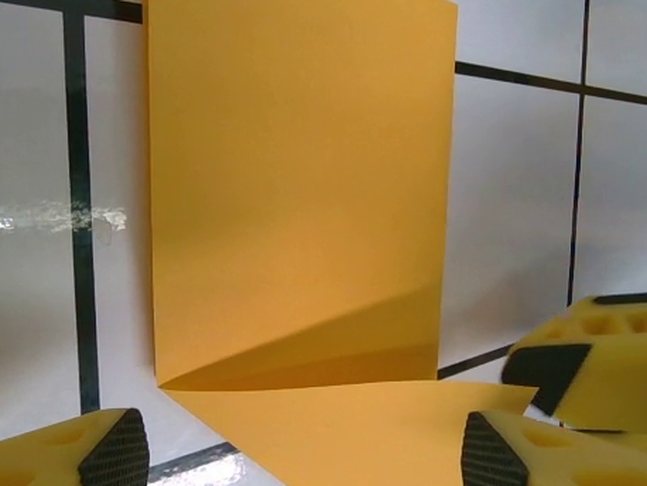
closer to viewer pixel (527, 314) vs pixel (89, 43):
pixel (89, 43)
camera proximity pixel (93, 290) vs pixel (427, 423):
pixel (93, 290)
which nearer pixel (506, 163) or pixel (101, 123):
pixel (101, 123)
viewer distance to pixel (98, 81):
4.2 in
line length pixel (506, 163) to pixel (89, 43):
5.8 in
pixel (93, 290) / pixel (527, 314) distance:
6.6 in
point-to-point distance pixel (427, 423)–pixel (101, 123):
4.7 in
